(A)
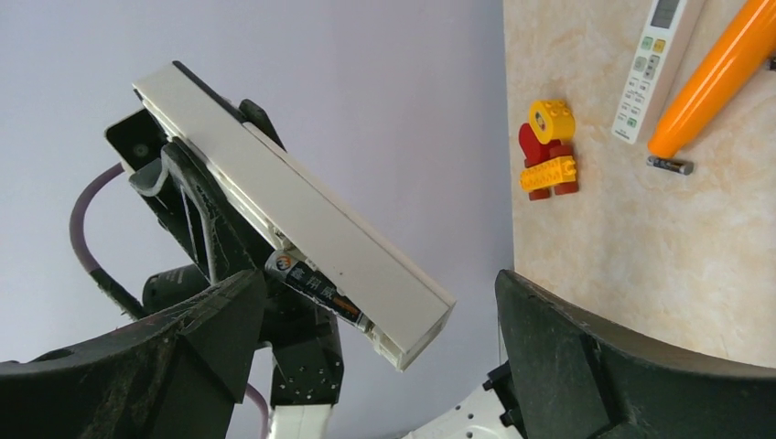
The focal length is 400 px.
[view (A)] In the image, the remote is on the right.
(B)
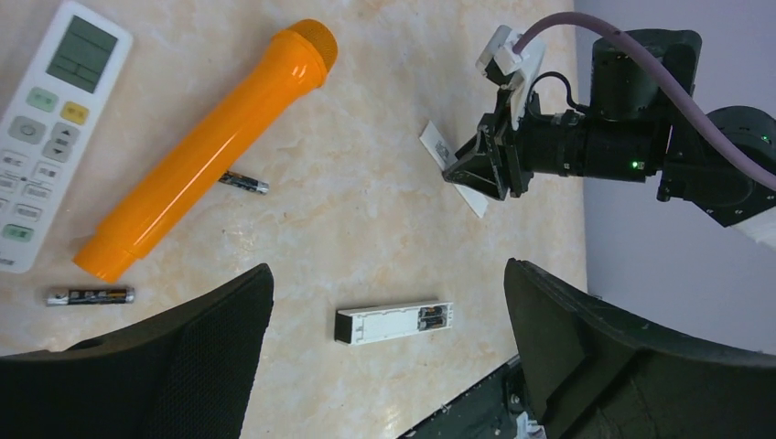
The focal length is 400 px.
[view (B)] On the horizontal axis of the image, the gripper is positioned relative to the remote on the right.
